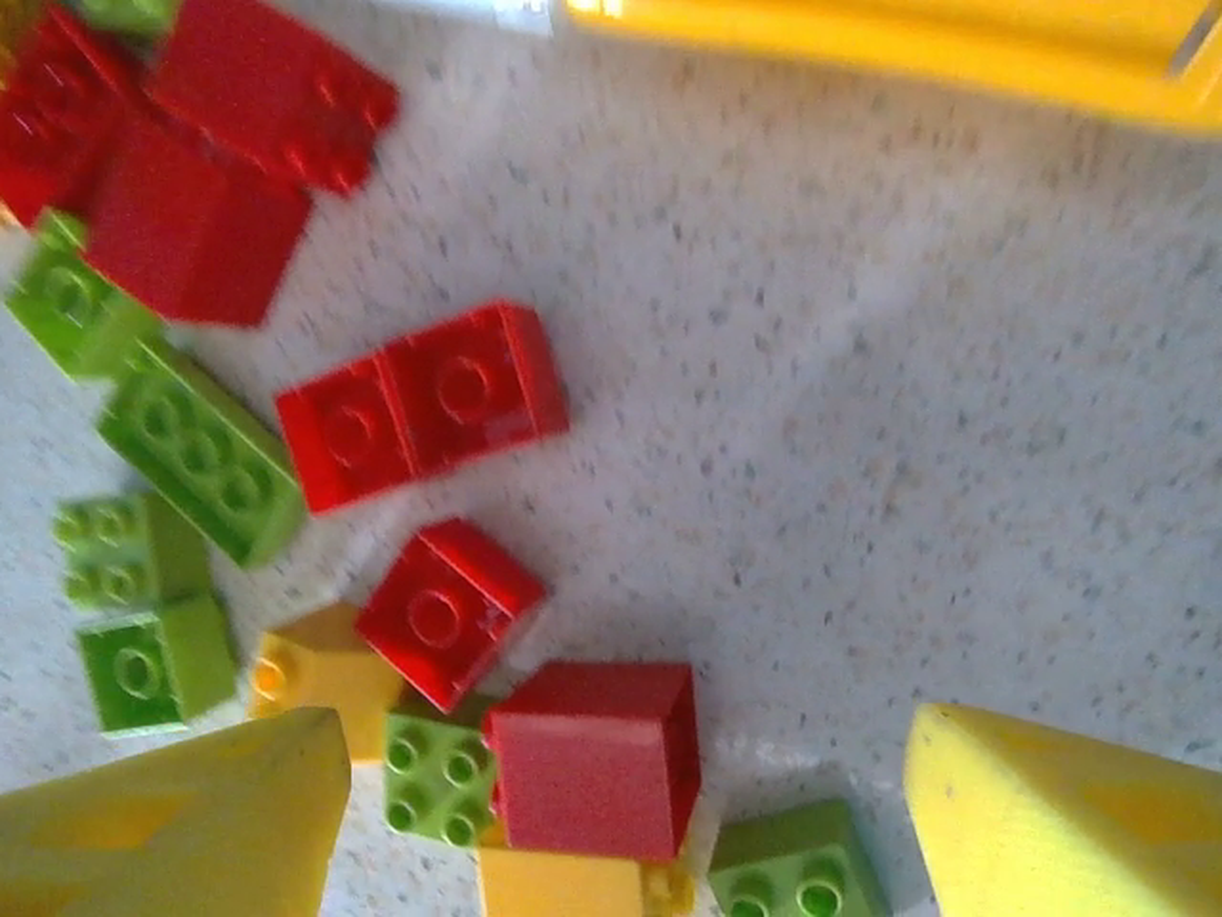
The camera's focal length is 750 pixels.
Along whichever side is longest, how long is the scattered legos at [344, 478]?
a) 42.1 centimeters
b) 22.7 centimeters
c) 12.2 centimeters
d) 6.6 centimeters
d
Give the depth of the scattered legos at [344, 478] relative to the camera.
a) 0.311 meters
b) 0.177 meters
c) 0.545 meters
b
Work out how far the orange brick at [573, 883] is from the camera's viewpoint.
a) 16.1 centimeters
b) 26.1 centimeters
a
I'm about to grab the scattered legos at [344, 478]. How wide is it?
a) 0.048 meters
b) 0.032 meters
b
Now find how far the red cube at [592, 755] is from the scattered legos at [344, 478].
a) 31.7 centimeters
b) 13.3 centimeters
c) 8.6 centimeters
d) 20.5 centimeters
c
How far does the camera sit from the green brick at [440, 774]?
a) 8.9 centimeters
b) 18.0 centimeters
b
